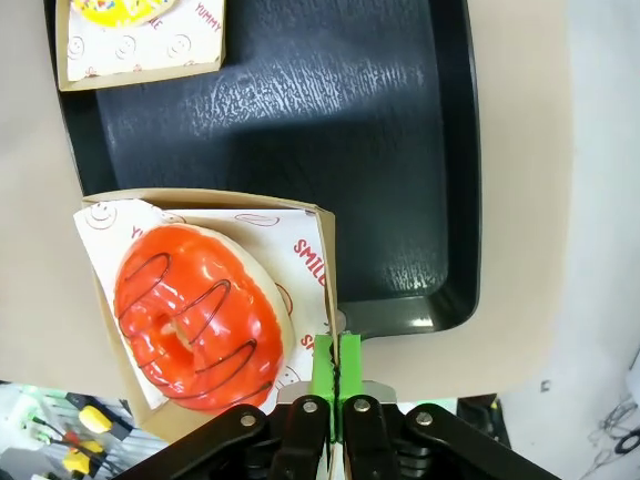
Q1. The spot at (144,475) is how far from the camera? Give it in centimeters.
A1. 7.3 centimeters

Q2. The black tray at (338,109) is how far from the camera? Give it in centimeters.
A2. 25.8 centimeters

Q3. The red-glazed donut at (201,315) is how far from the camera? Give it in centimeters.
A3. 13.9 centimeters

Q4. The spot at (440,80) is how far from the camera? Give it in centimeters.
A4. 24.2 centimeters

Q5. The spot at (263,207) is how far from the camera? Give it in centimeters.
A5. 15.0 centimeters

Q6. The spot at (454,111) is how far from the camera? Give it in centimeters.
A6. 24.0 centimeters

